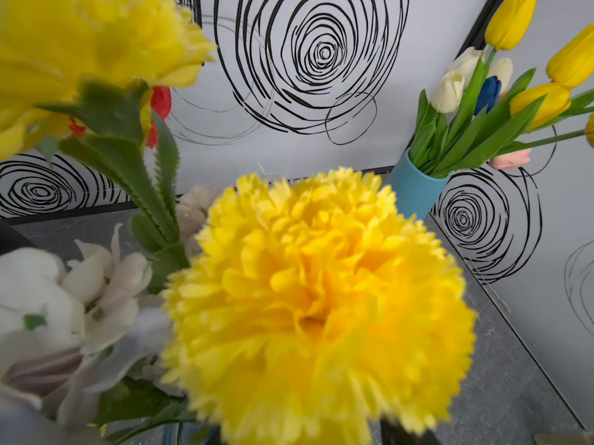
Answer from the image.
Still short of the vase at (416, 188) after the jaws advance 0.2 meters straight ahead? Yes
How big is the sideways gap from the hand to the vase at (416, 188), and which way? [m] right: 0.128
What's the distance to the yellow carnation at (25, 44) from the camera position? [m] Leave out the unit. 0.058
